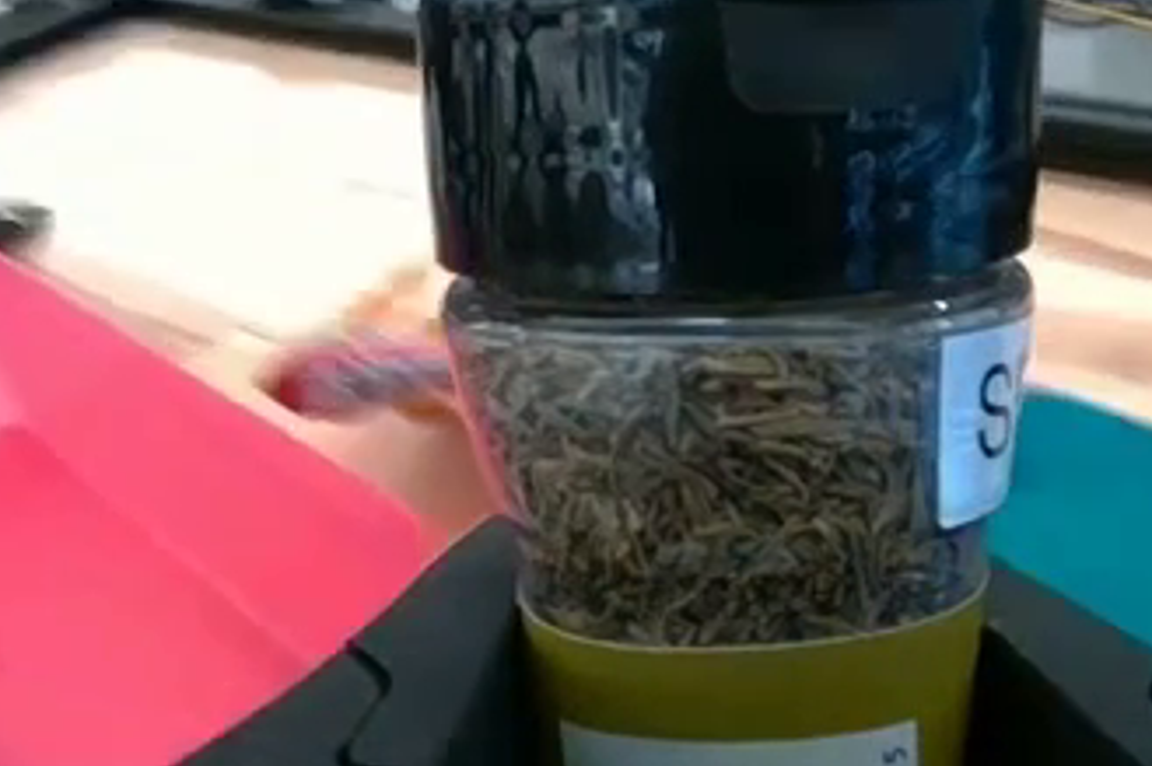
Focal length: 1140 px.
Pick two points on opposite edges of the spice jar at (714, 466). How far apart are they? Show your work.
Real size: about 3.5 cm
Edge pixels: (491, 466), (1013, 466)
Apparent size = 1013 - 491 = 522 px
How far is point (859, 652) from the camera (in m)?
0.071
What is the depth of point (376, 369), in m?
0.253
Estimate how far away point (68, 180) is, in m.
0.504
